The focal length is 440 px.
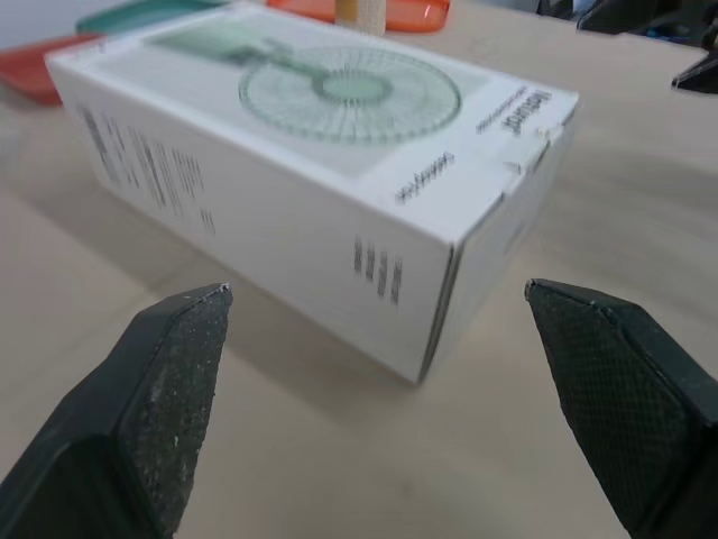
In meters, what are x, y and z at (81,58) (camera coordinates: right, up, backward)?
(-0.149, 0.113, -0.232)

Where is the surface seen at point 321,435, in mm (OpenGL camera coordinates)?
(-16, -69, -184)

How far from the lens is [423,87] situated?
0.227 metres

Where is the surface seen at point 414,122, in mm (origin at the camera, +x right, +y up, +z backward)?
(25, 66, -199)

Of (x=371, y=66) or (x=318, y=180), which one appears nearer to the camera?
(x=318, y=180)

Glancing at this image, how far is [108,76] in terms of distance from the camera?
0.718 feet

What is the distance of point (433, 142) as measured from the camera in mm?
188

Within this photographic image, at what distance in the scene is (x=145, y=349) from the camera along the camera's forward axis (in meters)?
0.064

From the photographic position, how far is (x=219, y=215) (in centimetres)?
22.0

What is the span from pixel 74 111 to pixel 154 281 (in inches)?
4.34

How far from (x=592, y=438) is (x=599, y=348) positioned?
16mm

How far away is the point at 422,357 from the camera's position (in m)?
0.186

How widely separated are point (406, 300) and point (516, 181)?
2.52 inches

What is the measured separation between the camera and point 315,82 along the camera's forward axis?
0.222 metres

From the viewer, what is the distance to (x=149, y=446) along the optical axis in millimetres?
60

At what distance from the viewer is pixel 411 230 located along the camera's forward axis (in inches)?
5.86

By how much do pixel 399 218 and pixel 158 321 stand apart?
0.314 ft

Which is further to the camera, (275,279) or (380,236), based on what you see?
(275,279)

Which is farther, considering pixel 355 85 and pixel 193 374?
pixel 355 85

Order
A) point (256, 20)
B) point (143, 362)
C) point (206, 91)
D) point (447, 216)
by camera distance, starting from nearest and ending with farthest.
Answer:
1. point (143, 362)
2. point (447, 216)
3. point (206, 91)
4. point (256, 20)

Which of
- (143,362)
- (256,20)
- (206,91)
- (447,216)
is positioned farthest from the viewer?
(256,20)

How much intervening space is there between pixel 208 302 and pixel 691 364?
0.082 metres

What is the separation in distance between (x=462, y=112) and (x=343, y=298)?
0.344 feet
